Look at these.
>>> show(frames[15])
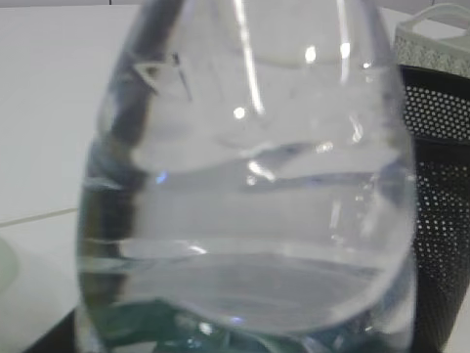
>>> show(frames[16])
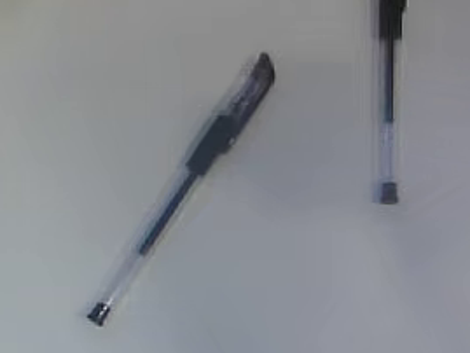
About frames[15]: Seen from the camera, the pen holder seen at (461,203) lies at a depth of 16.9 cm.
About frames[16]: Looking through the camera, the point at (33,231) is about 38.3 cm away.
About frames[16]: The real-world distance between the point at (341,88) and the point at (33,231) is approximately 16.2 cm.
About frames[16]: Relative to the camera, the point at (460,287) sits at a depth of 40.0 cm.
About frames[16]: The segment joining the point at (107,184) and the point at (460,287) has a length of 16.9 cm.
